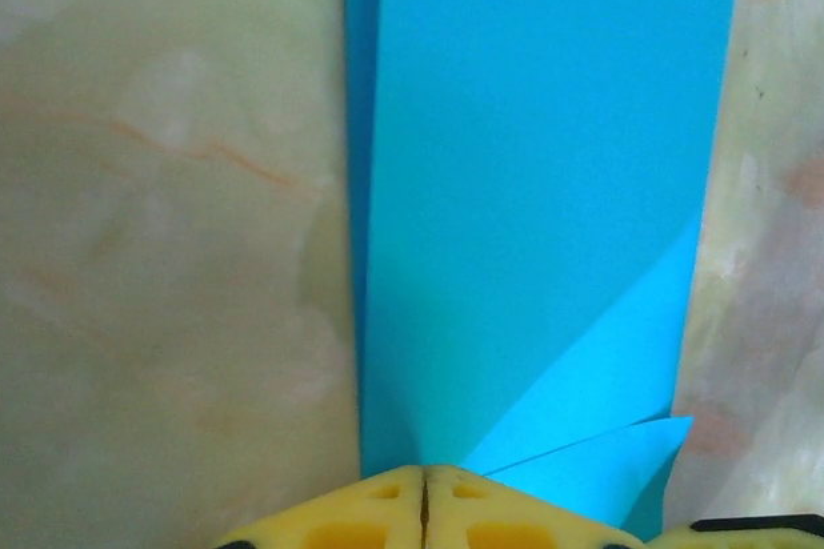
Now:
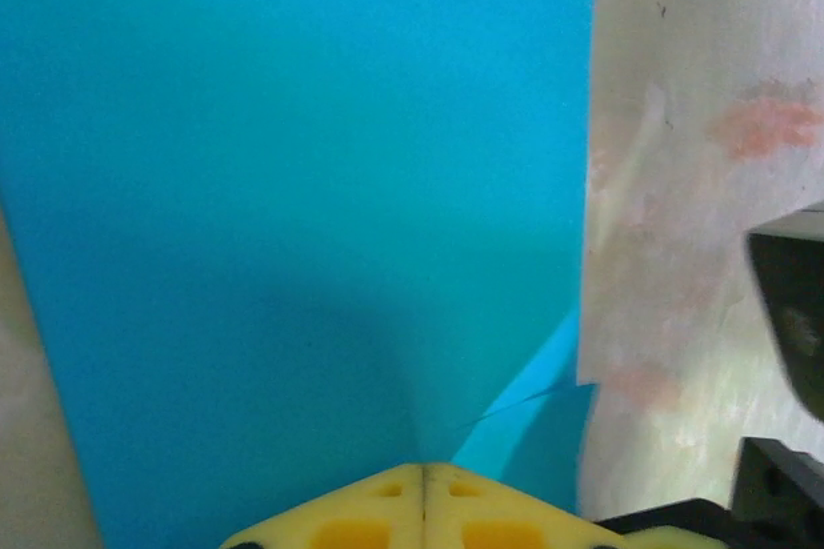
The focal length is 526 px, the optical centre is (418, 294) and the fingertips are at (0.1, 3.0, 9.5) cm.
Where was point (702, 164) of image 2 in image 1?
[785, 221]
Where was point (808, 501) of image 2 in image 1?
out of view
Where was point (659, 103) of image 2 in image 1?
[752, 170]
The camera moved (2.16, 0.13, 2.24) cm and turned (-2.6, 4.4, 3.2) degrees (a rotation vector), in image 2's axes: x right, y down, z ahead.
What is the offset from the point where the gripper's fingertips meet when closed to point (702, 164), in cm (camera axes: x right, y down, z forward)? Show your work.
Match in image 1: (785, 221)
Lens distortion: small, but there's too little parallax to triangulate reliably
Depth ≈ 16.7 cm
Right of the camera = (x - centre x) × depth / focal length = (702 - 418) × 16.7 / 526 = 9.0 cm
Down from the camera = (y - centre y) × depth / focal length = (164 - 294) × 16.7 / 526 = -4.1 cm
From the fingertips = (right, down, depth) - fingertips = (9.0, -4.1, 16.7) - (0.1, 3.0, 9.5) = (8.9, -7.1, 7.2) cm
Between the fingers? no
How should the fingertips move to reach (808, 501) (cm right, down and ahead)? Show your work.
Match in image 1: out of view, so can't triangulate
Depth ≈ 11.1 cm
Right of the camera = (x - centre x) × depth / focal length = (808 - 418) × 11.1 / 526 = 8.2 cm
Down from the camera = (y - centre y) × depth / focal length = (501 - 294) × 11.1 / 526 = 4.4 cm
From the fingertips = (right, down, depth) - fingertips = (8.2, 4.4, 11.1) - (0.1, 3.0, 9.5) = (8.1, 1.4, 1.6) cm
Between the fingers? no
